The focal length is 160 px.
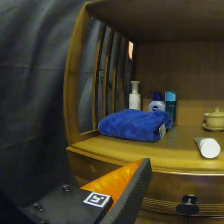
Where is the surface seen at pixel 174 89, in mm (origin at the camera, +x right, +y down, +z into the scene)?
(250, -107, 603)

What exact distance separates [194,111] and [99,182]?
567 mm

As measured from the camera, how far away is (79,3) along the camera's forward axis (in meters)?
1.02

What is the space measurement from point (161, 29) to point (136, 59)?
0.741 feet

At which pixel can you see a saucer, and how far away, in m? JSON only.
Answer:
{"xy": [216, 129], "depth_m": 0.437}

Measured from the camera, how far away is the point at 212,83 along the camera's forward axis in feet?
1.66

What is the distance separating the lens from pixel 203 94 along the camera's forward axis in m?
0.54

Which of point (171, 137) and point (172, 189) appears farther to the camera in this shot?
point (171, 137)

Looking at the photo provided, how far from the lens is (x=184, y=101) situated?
1.918 feet

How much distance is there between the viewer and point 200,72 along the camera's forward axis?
1.742ft

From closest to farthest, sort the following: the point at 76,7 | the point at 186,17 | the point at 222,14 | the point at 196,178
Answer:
the point at 196,178, the point at 222,14, the point at 186,17, the point at 76,7

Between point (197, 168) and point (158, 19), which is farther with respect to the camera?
point (158, 19)

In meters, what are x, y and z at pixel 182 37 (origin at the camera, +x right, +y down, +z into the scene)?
(0.246, -0.331, 0.506)

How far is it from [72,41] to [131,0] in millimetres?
186

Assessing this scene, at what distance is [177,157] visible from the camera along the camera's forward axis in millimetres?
293

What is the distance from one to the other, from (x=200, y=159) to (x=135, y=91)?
42.7cm

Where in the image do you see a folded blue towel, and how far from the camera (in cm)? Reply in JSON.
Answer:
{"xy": [135, 125], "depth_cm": 44.2}

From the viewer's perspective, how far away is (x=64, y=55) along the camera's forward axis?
1.02m

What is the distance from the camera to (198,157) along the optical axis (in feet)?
0.90

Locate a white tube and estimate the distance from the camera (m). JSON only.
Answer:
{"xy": [207, 146], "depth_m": 0.269}
